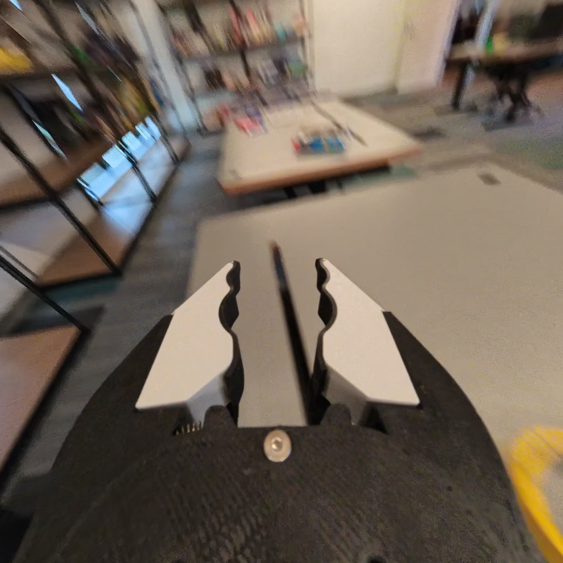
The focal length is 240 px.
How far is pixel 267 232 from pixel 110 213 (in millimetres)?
2712

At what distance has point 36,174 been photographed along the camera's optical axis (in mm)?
1278

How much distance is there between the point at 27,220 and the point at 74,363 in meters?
1.32

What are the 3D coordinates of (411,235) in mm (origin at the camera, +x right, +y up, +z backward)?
(244, 86, -443)

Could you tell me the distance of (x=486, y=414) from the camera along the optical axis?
9.19 inches

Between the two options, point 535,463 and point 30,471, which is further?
point 30,471

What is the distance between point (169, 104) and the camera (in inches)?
157.41

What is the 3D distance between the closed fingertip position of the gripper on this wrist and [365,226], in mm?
388

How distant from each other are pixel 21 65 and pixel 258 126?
1450mm

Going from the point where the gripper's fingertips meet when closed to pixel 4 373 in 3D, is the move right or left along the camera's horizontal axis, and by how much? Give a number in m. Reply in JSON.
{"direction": "left", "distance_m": 1.409}

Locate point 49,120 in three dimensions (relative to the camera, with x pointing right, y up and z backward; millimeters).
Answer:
(-2070, 1434, -2110)

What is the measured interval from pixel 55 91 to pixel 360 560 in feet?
12.26

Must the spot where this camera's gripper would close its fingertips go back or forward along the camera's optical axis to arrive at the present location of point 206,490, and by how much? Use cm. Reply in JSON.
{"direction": "back", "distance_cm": 10.9}

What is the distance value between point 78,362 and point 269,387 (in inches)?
60.75

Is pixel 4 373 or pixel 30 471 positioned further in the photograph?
pixel 4 373

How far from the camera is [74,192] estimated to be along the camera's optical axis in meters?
2.31

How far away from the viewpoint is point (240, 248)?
495 mm

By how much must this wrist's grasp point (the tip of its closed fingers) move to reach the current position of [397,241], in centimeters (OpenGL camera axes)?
(21.6, 6.1, -28.4)

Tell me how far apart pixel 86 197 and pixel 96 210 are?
148 millimetres

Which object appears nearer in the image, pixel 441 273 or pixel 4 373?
pixel 441 273

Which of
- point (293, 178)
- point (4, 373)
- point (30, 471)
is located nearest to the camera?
point (293, 178)

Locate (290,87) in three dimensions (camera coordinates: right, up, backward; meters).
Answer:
(0.180, 3.775, -4.591)

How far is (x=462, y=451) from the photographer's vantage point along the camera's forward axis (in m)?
0.05

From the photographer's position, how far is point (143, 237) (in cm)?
221.3

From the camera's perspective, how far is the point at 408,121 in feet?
11.78

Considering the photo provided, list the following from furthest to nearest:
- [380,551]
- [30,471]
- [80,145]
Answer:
[80,145], [30,471], [380,551]

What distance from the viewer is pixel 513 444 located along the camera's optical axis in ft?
0.70
